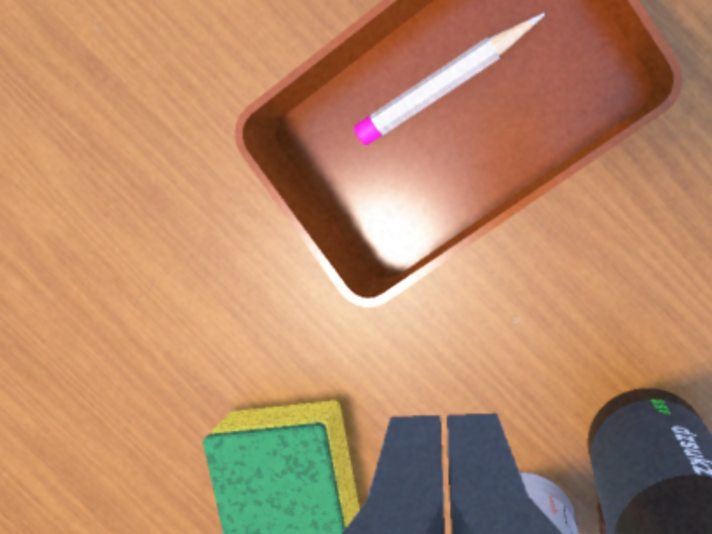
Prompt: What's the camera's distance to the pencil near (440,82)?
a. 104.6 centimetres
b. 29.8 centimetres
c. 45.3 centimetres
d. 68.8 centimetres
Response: b. 29.8 centimetres

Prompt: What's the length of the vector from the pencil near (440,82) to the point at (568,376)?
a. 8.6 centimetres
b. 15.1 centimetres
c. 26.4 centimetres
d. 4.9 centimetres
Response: b. 15.1 centimetres

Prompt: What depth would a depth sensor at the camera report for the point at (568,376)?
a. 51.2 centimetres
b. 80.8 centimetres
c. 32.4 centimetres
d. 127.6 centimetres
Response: c. 32.4 centimetres

